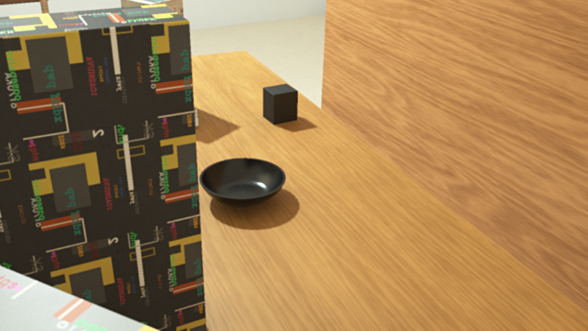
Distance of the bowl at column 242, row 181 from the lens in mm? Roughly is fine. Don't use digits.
seven hundred seventy-three millimetres
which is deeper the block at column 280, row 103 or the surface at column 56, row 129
the block at column 280, row 103
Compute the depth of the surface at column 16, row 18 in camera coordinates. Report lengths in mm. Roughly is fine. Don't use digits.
three hundred ninety-six millimetres
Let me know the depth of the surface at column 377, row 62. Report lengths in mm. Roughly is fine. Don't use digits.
one thousand two hundred twelve millimetres
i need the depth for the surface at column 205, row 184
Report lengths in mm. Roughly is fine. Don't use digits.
seven hundred thirty-four millimetres
